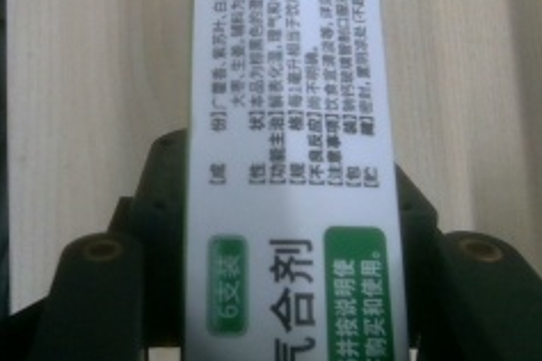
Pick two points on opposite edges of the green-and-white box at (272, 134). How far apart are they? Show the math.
Real size ~ 3.1 cm
Edges: (190, 134), (389, 134)
Size in the image = 389 - 190 = 199 px
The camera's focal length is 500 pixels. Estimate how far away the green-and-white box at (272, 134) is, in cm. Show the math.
Distance = focal length * real size / size in the image = 500 * 3.1 / 199 = 7.8 cm
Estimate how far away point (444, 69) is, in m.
0.174
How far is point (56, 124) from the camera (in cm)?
17.5
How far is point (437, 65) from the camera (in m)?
0.174
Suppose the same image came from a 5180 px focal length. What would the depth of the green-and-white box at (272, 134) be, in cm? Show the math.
Distance = focal length * real size / size in the image = 5180 * 3.1 / 199 = 80.7 cm
